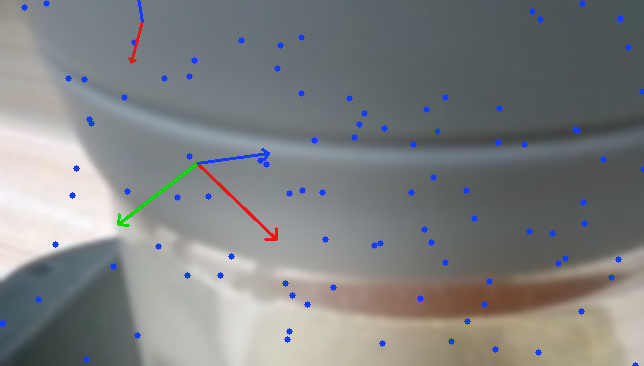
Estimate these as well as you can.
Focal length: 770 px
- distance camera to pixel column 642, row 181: 5.6 cm
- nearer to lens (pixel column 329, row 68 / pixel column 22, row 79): Pixel column 329, row 68
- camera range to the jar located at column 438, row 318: 6.2 cm
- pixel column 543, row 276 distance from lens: 6.1 cm
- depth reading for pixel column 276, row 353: 6.9 cm
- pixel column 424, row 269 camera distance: 6.0 cm
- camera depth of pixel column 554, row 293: 6.1 cm
